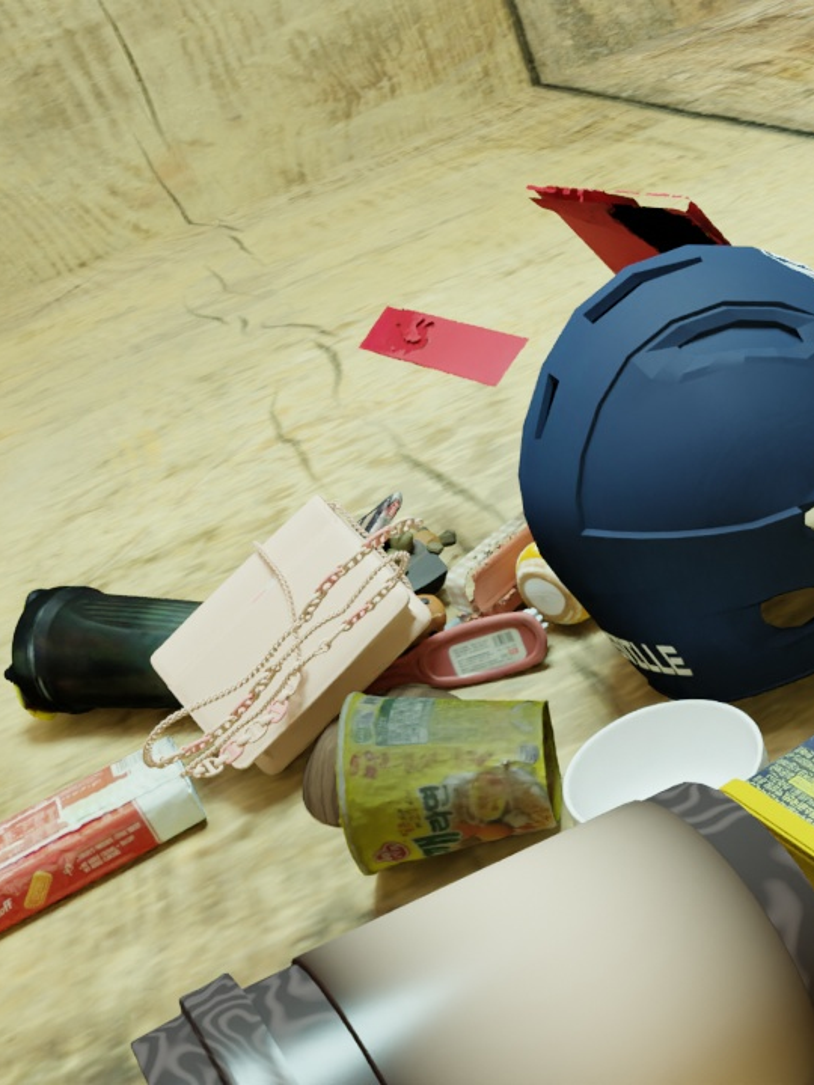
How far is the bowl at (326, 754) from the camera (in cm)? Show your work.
Edge pixels: (427, 685), (310, 816)
Real size ≈ 10.7 cm
Size in pixels = √((427 − 310)² + (816 − 685)²) = 176 px
Focal length ≈ 1380 px
Depth = focal length × real size ÷ size in pixels = 1380 × 10.7 ÷ 176 = 83.9 cm
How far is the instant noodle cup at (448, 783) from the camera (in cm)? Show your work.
Edge pixels: (337, 783), (559, 783)
Real size ≈ 12.0 cm
Size in pixels = 559 − 337 = 222 px
Depth = focal length × real size ÷ size in pixels = 1380 × 12.0 ÷ 222 = 74.6 cm
